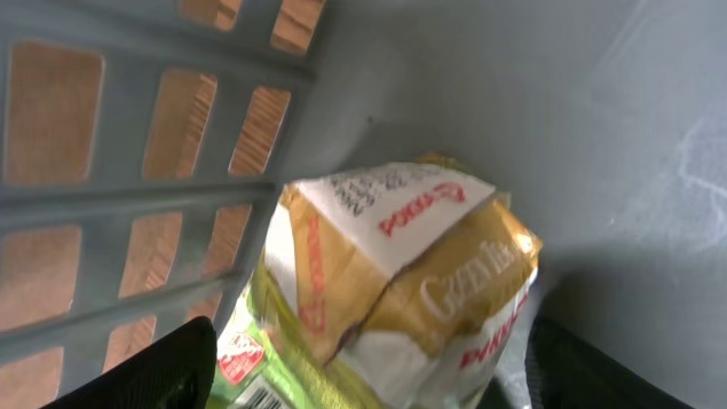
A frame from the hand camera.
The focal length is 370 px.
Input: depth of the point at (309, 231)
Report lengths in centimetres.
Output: 6.9 centimetres, roughly.
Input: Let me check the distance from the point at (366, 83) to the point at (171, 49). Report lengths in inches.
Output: Roughly 2.3 inches in a straight line.
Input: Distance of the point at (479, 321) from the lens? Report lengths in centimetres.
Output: The point at (479, 321) sits about 6.7 centimetres away.
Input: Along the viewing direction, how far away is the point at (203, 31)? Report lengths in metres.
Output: 0.080 metres, roughly.
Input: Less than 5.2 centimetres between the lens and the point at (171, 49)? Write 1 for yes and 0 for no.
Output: 0
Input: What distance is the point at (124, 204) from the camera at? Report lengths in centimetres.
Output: I'd say 8.6 centimetres.
